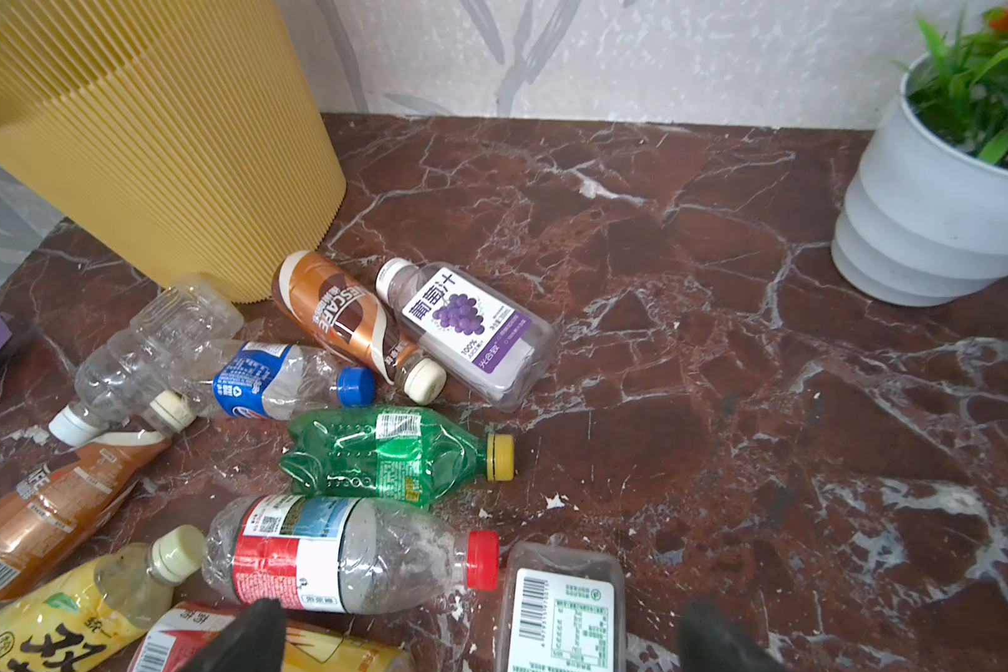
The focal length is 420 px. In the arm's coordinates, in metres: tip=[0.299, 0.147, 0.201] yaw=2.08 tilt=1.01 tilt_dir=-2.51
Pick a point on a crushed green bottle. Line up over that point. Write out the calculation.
Crushed green bottle: at (384, 450)
Spot straight below the gripper: (523, 631)
Error right in the picture ≈ -0.089 m
Error up in the picture ≈ 0.103 m
Picture right, in the arm's axes = (cos(yaw), sin(yaw)) = (cos(2.08), sin(2.08)) = (-0.487, 0.873)
Picture up, in the arm's axes = (-sin(yaw), cos(yaw)) = (-0.873, -0.487)
Move = error right × picture right + error up × picture up = -0.089 × (-0.487, 0.873) + 0.103 × (-0.873, -0.487) = (-0.047, -0.128) m
Target = tip + move = (0.299, 0.147) + (-0.047, -0.128) = (0.252, 0.019) m
Length of the move = √((-0.047)² + (-0.128)²) = 0.136 m
Lined up before the move (within 0.02 m)? 0.136 ≥ 0.02, so no
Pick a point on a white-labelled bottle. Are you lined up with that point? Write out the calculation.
White-labelled bottle: at (475, 331)
Spot straight below the gripper: (523, 631)
Error right in the picture ≈ -0.023 m
Error up in the picture ≈ 0.185 m
Picture right, in the arm's axes = (cos(yaw), sin(yaw)) = (cos(2.08), sin(2.08)) = (-0.487, 0.873)
Picture up, in the arm's axes = (-sin(yaw), cos(yaw)) = (-0.873, -0.487)
Move = error right × picture right + error up × picture up = -0.023 × (-0.487, 0.873) + 0.185 × (-0.873, -0.487) = (-0.150, -0.110) m
Target = tip + move = (0.299, 0.147) + (-0.150, -0.110) = (0.149, 0.037) m
Length of the move = √((-0.150)² + (-0.110)²) = 0.186 m
Lined up (within 0.02 m)? 0.186 ≥ 0.02, so no
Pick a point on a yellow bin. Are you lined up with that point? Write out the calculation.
Yellow bin: at (143, 107)
Spot straight below the gripper: (523, 631)
Error right in the picture ≈ -0.217 m
Error up in the picture ≈ 0.277 m
Picture right, in the arm's axes = (cos(yaw), sin(yaw)) = (cos(2.08), sin(2.08)) = (-0.487, 0.873)
Picture up, in the arm's axes = (-sin(yaw), cos(yaw)) = (-0.873, -0.487)
Move = error right × picture right + error up × picture up = -0.217 × (-0.487, 0.873) + 0.277 × (-0.873, -0.487) = (-0.136, -0.324) m
Target = tip + move = (0.299, 0.147) + (-0.136, -0.324) = (0.163, -0.177) m
Length of the move = √((-0.136)² + (-0.324)²) = 0.351 m
Lined up (within 0.02 m)? 0.351 ≥ 0.02, so no
